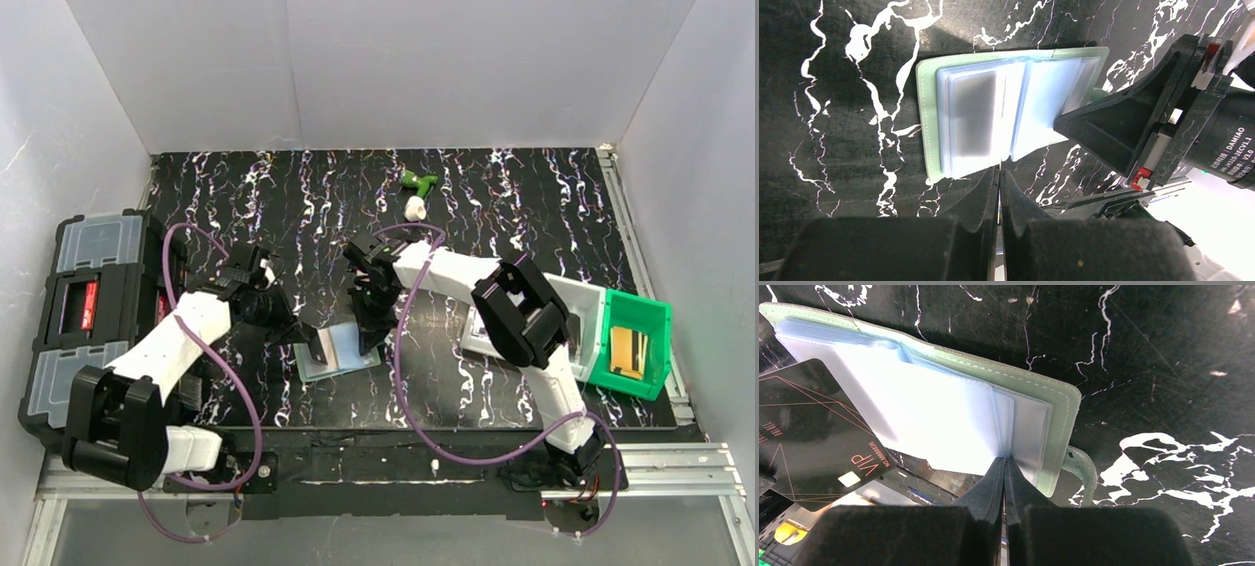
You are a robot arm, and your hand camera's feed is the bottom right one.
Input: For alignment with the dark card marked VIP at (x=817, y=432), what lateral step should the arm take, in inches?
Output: left: 3.6 in
